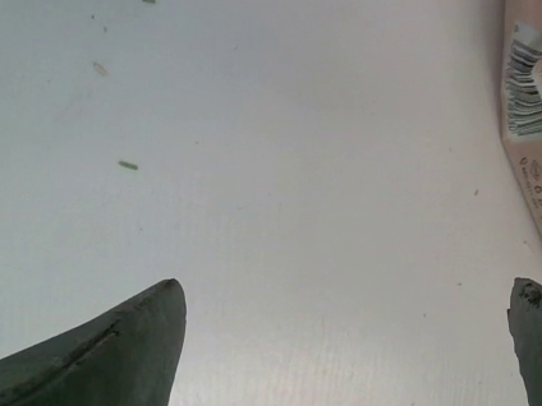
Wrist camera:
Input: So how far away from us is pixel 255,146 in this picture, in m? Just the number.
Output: 0.266
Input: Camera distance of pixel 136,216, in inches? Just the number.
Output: 9.9
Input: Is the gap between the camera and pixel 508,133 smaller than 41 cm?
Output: Yes.
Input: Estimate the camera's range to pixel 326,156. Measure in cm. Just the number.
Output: 27.8
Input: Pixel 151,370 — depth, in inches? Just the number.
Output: 5.0
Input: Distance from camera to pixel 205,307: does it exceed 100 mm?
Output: Yes.
